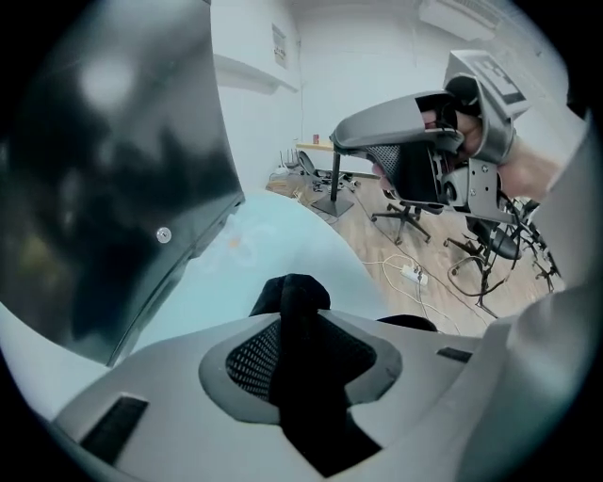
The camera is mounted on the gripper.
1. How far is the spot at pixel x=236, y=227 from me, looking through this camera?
Approximately 10.5 inches
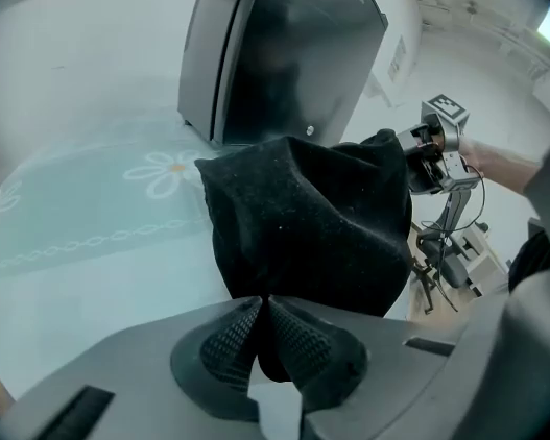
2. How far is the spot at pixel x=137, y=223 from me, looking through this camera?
Approximately 5.0 inches
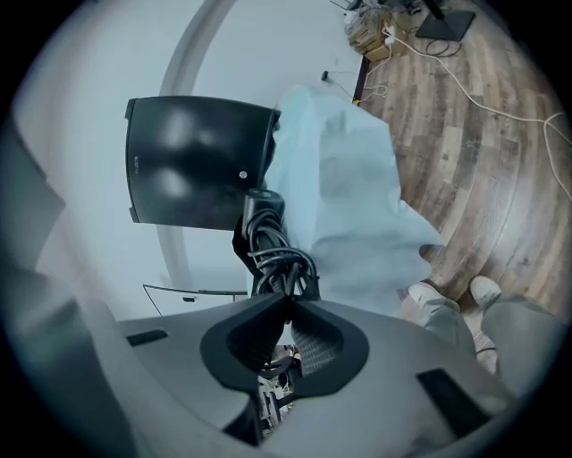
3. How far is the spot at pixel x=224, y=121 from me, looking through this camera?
Approximately 11.4 inches
